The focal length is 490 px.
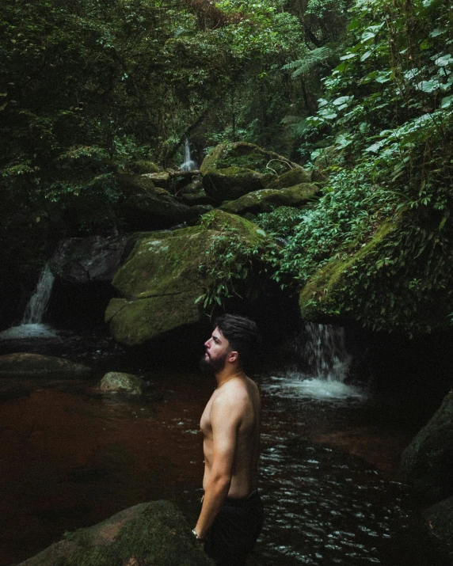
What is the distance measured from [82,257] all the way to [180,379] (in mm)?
4462

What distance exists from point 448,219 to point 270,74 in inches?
576

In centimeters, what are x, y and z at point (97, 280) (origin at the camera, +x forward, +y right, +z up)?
(1087, -285, 5)

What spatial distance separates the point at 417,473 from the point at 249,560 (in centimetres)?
201

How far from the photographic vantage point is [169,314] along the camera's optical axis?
814cm

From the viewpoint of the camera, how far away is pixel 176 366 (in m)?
8.93

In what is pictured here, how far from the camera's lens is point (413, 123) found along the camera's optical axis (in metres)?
5.42

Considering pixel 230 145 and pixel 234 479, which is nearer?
pixel 234 479

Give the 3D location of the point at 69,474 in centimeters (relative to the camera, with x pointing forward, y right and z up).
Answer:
(477, -153, -186)

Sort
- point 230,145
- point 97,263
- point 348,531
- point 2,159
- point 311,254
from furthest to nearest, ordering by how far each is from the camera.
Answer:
1. point 230,145
2. point 97,263
3. point 2,159
4. point 311,254
5. point 348,531

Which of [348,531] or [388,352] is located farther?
[388,352]

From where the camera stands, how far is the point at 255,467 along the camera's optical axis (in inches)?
98.7

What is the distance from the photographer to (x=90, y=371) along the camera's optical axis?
858 cm

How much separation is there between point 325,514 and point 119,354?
640 centimetres

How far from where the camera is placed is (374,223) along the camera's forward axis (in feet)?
20.7

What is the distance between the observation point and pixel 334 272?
20.6ft

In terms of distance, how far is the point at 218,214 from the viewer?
891 cm

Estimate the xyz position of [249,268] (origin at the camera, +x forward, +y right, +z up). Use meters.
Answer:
(8.23, 0.38, 0.24)

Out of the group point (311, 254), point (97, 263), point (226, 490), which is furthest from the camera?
point (97, 263)

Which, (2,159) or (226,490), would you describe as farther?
(2,159)

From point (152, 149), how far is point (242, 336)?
997 cm

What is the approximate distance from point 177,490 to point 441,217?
12.9 ft

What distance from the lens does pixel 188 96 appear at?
1094 cm
